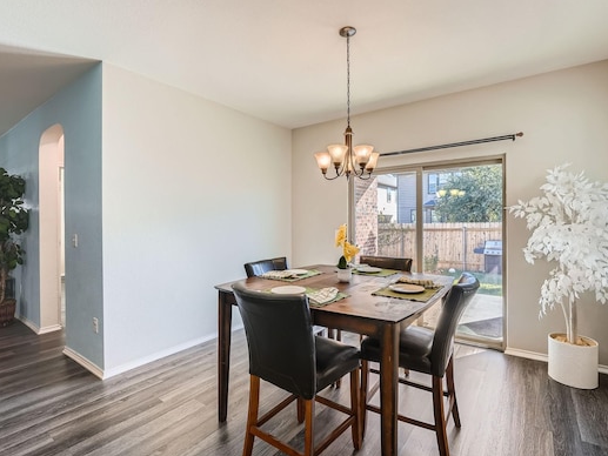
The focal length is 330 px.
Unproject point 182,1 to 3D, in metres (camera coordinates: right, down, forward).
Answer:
(-0.74, -1.39, 2.04)

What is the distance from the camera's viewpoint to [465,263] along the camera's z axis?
356 cm

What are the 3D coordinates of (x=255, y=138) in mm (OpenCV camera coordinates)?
(-625, -1173, 4319)

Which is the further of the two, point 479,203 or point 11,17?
point 479,203

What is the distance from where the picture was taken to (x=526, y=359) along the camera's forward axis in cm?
309

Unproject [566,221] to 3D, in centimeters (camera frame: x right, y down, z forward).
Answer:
(223, -5, 276)

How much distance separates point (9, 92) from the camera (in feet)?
11.1

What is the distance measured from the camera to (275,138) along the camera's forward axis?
183 inches

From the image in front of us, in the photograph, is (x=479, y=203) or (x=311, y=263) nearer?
(x=479, y=203)

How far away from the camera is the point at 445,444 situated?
169 centimetres

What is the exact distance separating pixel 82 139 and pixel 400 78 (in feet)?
9.82

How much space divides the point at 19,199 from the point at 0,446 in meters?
3.46

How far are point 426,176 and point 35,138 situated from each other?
4.58 m

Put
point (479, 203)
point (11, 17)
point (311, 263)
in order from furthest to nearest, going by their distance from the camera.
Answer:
point (311, 263) > point (479, 203) > point (11, 17)

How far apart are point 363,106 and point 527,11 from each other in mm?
1915

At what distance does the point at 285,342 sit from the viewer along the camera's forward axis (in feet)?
5.19

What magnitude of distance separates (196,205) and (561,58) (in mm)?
3625

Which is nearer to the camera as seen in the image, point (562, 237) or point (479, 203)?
point (562, 237)

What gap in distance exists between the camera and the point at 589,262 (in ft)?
7.66

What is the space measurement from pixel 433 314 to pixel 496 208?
4.68ft

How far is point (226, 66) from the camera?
2901mm

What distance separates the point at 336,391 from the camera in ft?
8.56

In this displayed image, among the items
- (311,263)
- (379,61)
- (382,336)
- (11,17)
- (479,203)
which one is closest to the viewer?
(382,336)
